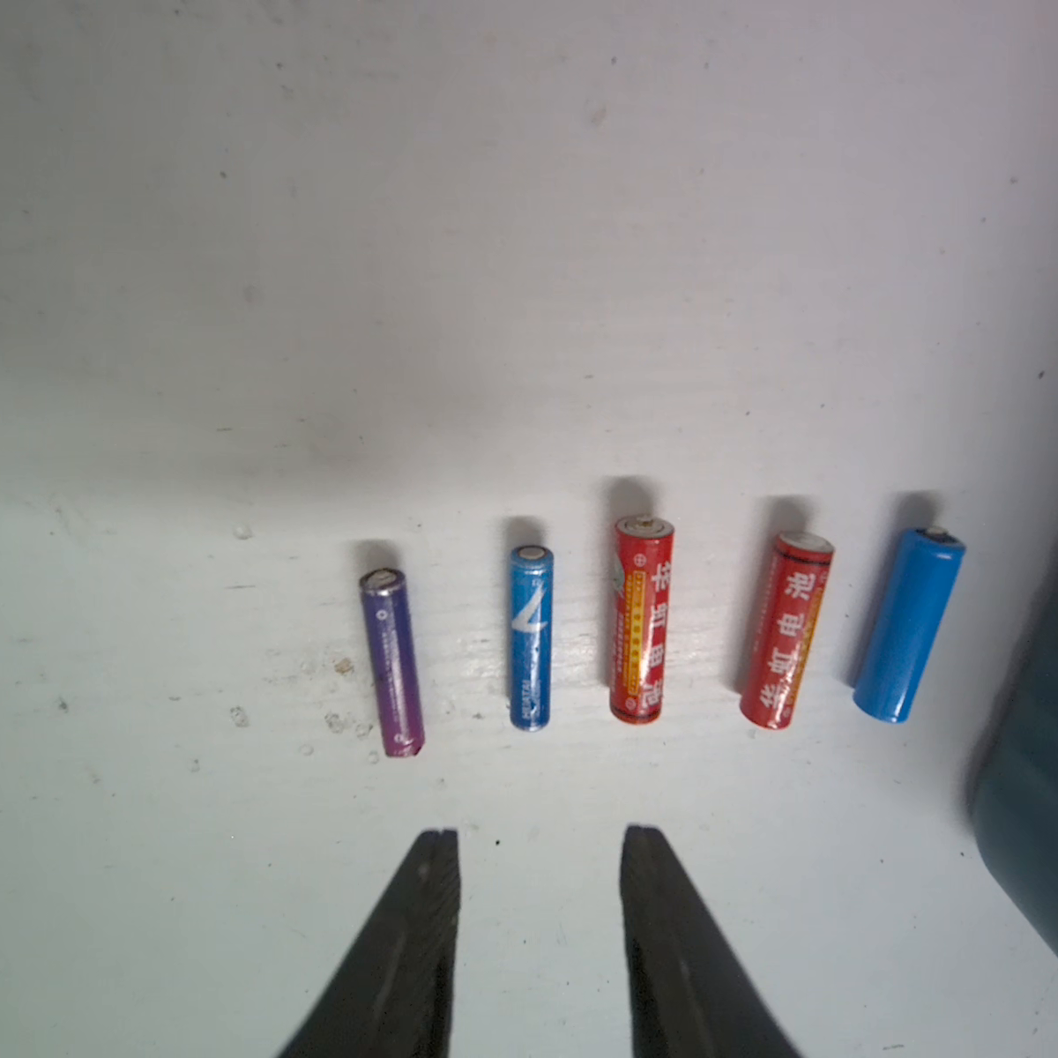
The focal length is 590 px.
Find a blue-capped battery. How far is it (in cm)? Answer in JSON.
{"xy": [927, 553], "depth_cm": 14.6}
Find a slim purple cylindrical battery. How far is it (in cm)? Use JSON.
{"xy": [381, 585], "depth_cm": 12.7}
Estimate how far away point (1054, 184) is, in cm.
13.0
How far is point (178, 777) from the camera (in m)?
0.14
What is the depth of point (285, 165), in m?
0.11
